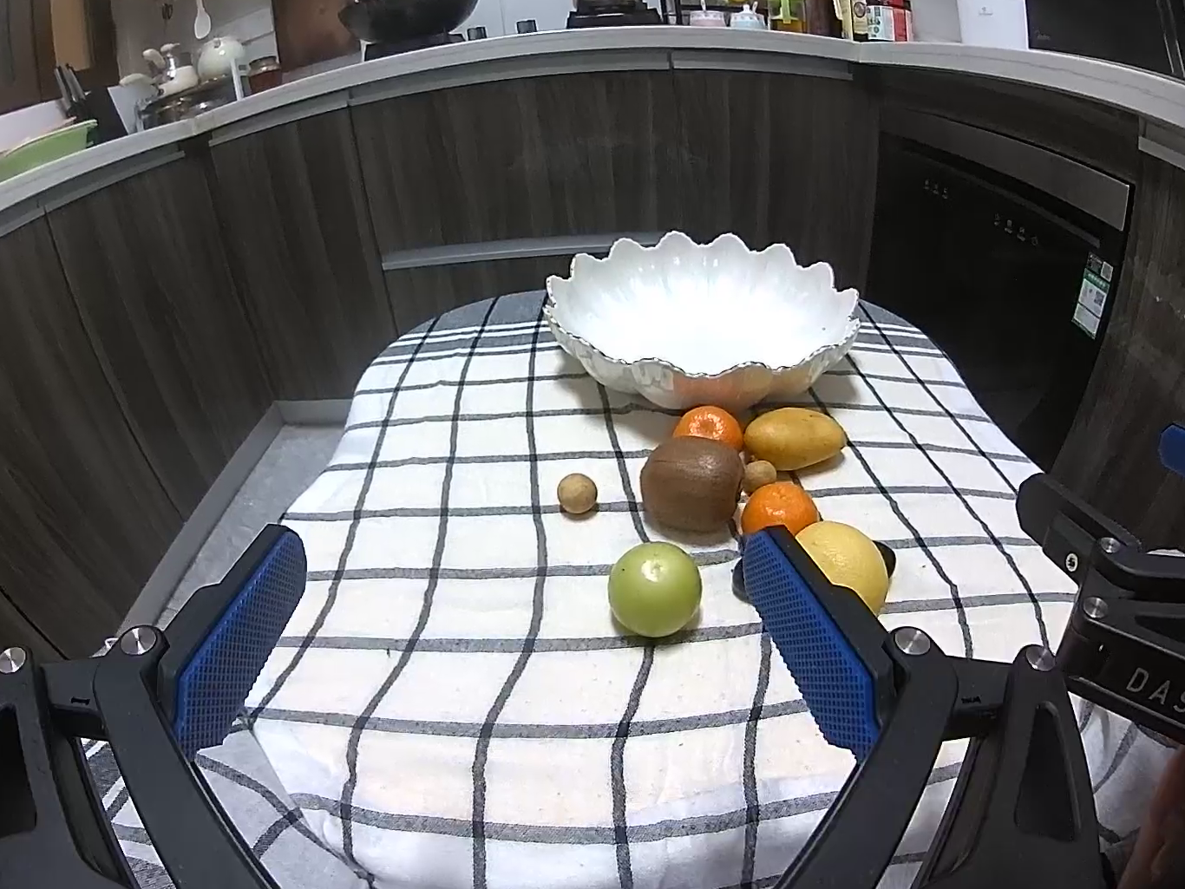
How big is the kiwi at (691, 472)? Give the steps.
Actual size ≈ 5.4 cm
Edges: (683, 529), (697, 437)
Size in the image = √((697 − 683)² + (529 − 437)²) = 93 px
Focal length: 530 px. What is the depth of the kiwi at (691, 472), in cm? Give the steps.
Depth = focal length × actual size / size in the image = 530 × 5.4 / 93 = 30.8 cm
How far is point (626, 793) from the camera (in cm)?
17.3
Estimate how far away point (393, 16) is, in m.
0.923
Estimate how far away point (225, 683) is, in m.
0.066
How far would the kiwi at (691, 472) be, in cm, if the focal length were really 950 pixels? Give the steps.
Depth = focal length × actual size / size in the image = 950 × 5.4 / 93 = 55.2 cm
